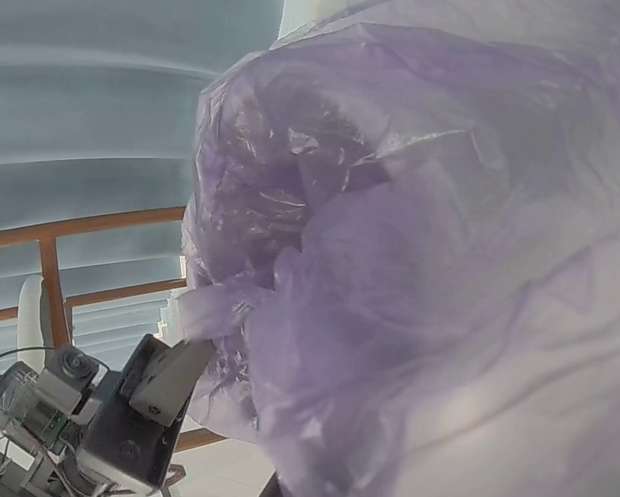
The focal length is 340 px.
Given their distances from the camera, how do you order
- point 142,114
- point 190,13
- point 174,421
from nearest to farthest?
point 174,421, point 190,13, point 142,114

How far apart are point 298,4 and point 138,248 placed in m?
0.721

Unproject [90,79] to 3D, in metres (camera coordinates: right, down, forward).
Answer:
(-0.357, -0.285, 0.483)

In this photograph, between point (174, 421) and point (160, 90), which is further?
point (160, 90)

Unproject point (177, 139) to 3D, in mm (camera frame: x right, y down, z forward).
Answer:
(-249, -207, 615)

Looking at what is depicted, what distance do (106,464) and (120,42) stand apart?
0.493 m

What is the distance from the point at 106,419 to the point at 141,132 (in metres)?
0.549

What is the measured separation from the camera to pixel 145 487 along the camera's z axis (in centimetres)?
13.8

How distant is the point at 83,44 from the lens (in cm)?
37.3

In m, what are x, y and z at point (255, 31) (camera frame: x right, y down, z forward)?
(-0.085, -0.341, 0.494)

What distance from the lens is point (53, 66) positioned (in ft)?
1.438

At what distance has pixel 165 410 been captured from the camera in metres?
0.166

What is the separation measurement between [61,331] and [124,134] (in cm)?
36.7

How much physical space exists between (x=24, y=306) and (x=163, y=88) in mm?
427

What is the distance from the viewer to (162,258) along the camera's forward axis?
984mm

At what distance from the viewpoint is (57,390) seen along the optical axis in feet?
0.542

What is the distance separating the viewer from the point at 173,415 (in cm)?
16.6

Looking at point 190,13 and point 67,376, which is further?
point 190,13

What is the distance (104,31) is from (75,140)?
0.210 metres

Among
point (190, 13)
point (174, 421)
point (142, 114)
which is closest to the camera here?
point (174, 421)

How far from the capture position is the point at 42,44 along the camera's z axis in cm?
34.1

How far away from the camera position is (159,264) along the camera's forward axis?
0.993 metres
